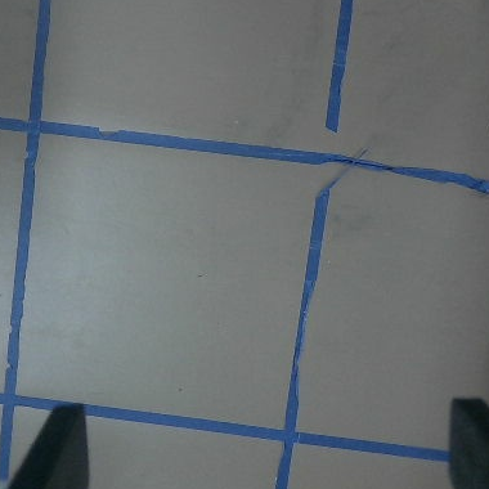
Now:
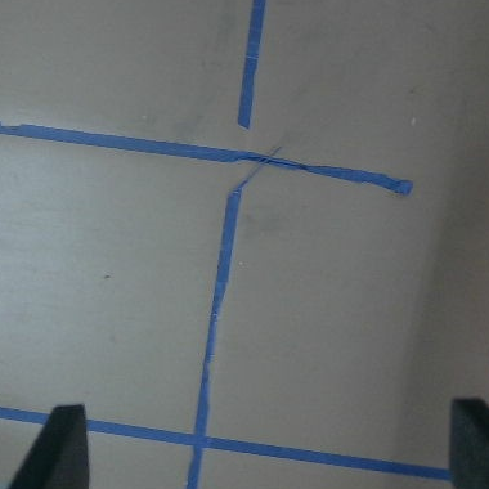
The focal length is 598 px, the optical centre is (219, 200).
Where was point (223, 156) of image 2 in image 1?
[312, 158]
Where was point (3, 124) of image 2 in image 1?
[101, 130]
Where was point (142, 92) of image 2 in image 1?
[235, 98]
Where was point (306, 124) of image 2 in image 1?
[392, 127]
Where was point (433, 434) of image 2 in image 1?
out of view
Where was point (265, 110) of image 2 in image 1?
[353, 114]
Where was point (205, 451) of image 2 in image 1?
[295, 446]
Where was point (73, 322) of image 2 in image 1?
[167, 320]
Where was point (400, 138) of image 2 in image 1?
[482, 139]
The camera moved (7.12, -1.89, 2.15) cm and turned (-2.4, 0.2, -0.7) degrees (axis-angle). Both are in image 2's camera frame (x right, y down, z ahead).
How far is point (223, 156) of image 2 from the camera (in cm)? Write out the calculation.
Same point in image 1: (312, 158)
Lens distortion: small
Without the rotation = (312, 158) rotated by (2.4, -0.2, 0.7) degrees = (311, 134)
Parallax in x = 311 - 223 = 88 px
Pixels from centre = 311 - 219 = 92 px
Depth = (focal length * move right - pixels from centre * move ahead) / parallax = (598 * 7.12 - 92 * 2.15) / 88 = (4257.76 - 197.8) / 88 = 4059.96 / 88 = 46.1 cm
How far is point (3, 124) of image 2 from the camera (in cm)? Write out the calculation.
Same point in image 1: (101, 130)
Lens distortion: small
Without the rotation = (101, 130) rotated by (2.4, -0.2, 0.7) degrees = (99, 103)
Parallax in x = 99 - 3 = 96 px
Pixels from centre = 99 - 219 = -120 px
Depth = (focal length * move right - pixels from centre * move ahead) / parallax = (598 * 7.12 - (-120) * 2.15) / 96 = (4257.76 - (-258)) / 96 = 4515.76 / 96 = 47.0 cm
